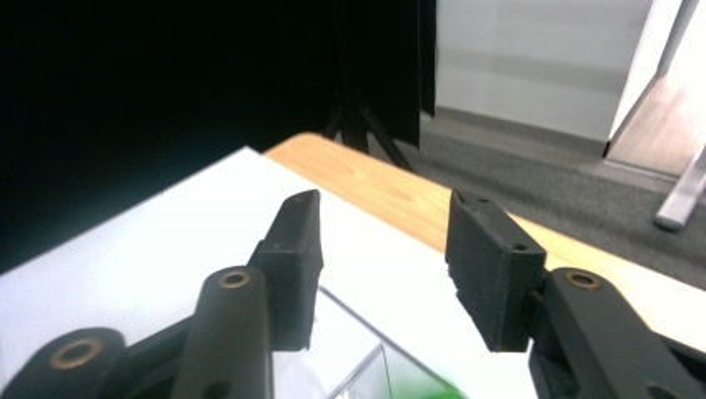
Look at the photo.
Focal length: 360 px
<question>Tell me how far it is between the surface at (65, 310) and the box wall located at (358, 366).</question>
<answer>~26.4 centimeters</answer>
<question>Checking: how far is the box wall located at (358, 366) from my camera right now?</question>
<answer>~24.2 centimeters</answer>
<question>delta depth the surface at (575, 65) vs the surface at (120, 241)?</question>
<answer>~92.9 centimeters</answer>
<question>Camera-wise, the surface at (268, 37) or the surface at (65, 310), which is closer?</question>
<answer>The surface at (65, 310)</answer>
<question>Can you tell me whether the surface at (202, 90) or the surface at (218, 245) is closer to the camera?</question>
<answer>The surface at (218, 245)</answer>
